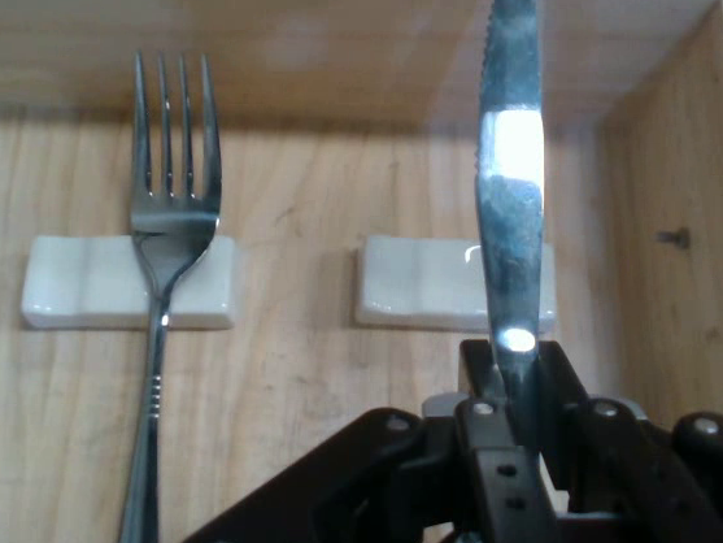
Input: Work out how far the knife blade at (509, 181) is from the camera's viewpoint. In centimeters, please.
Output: The depth is 17 cm.
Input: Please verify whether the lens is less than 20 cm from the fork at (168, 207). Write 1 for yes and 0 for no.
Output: 0
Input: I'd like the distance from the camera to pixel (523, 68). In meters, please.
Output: 0.17 m.
